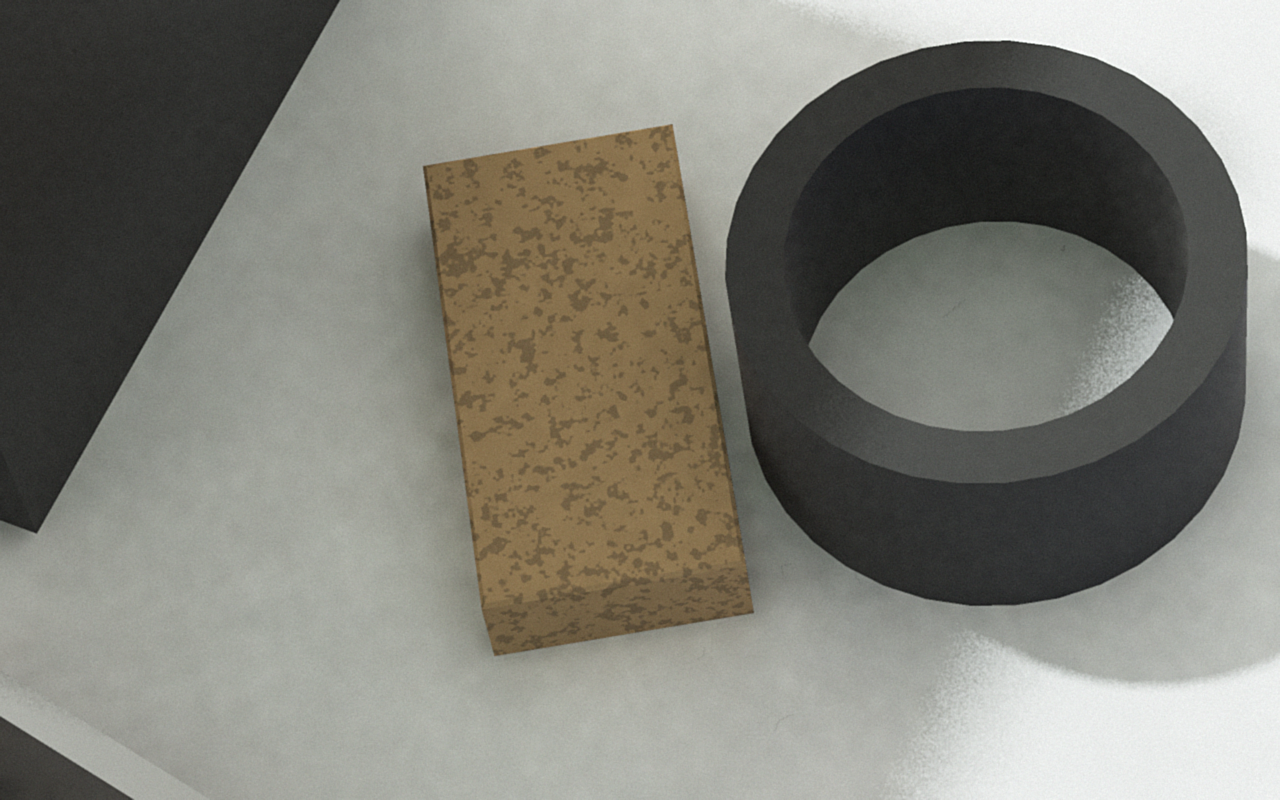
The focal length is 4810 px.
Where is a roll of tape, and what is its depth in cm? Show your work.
Position in the image: (971, 167)
Edges: (986, 41), (986, 605)
Span in pixels = 605 - 41 = 564 px
Physical span ≈ 10.8 cm
Depth = focal length · physical span / span in pixels = 4810 · 10.8 / 564 = 92.1 cm
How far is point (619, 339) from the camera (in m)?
0.932
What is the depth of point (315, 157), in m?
0.986
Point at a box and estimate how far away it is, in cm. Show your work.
Position in the image: (584, 392)
Edges: (455, 411), (712, 368)
Span in pixels = √((712 - 455)² + (411 - 368)²) = 261 px
Physical span ≈ 5.0 cm
Depth = focal length · physical span / span in pixels = 4810 · 5.0 / 261 = 92.1 cm
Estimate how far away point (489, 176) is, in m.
0.954
